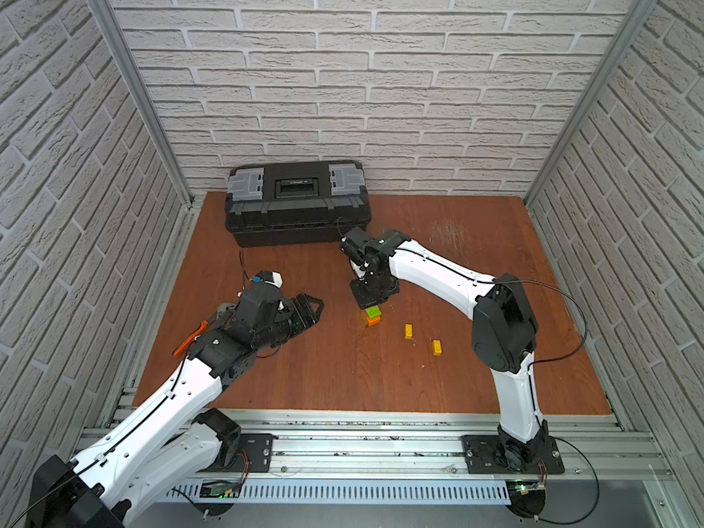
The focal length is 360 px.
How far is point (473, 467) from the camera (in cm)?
74.6
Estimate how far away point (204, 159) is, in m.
1.15
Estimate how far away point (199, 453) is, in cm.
59.6
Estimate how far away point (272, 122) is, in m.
1.04
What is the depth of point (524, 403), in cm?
59.7
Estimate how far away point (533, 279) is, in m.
1.04
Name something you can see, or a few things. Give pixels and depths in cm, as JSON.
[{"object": "black plastic toolbox", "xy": [312, 201], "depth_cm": 98.3}]
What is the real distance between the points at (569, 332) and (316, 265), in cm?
69.4
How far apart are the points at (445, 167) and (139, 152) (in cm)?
91.3
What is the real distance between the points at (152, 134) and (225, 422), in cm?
80.5
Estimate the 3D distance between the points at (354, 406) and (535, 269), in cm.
65.8
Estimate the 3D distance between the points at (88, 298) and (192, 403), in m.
0.46
